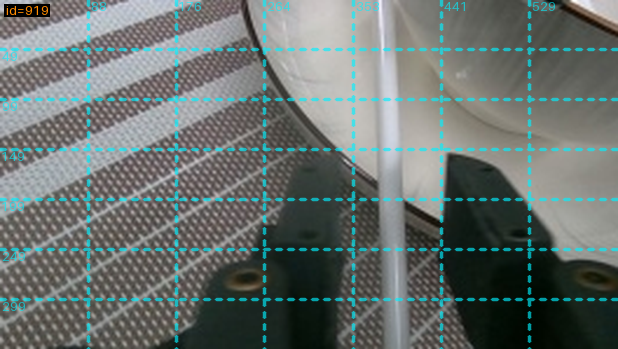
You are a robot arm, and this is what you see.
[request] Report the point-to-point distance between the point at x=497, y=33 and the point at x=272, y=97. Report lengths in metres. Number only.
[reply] 0.078
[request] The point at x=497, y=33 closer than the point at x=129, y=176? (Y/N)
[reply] Y
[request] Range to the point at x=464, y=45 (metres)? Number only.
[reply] 0.122
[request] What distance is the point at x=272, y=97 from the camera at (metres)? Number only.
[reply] 0.168
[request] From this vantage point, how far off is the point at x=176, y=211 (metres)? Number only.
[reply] 0.140
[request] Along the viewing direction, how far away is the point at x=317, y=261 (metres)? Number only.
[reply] 0.074
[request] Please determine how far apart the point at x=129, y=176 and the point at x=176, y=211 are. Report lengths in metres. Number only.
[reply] 0.017
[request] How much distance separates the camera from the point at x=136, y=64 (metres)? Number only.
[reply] 0.164
